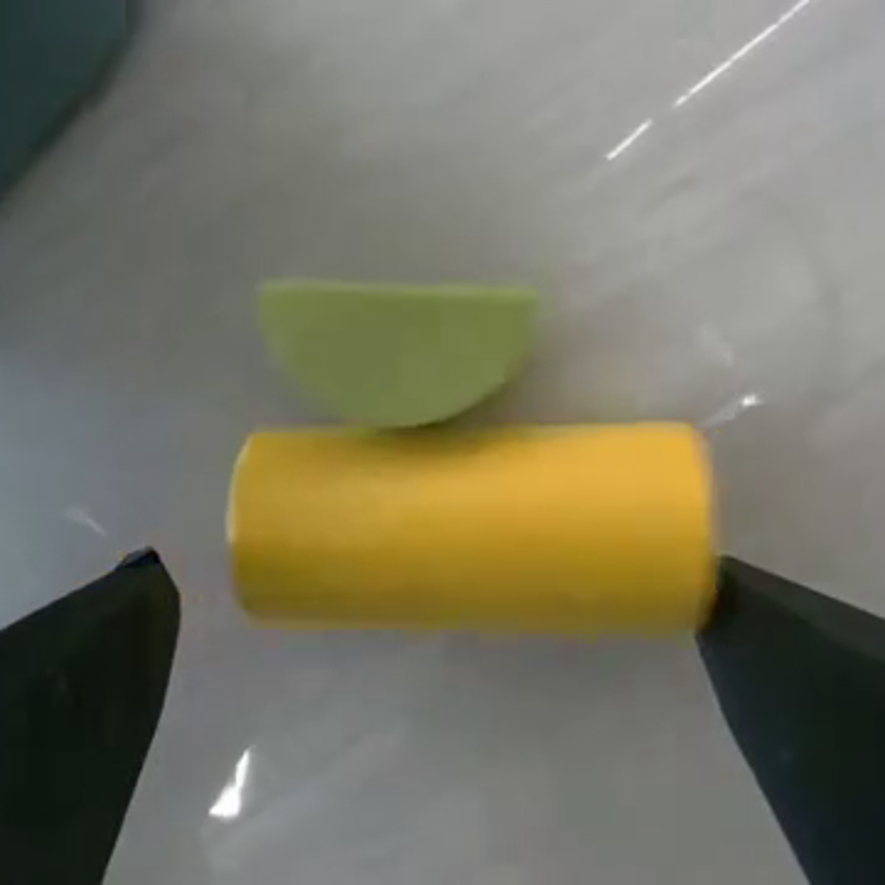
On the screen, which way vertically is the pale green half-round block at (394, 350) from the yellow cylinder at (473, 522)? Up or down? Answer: up
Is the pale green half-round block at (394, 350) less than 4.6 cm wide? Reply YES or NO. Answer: YES
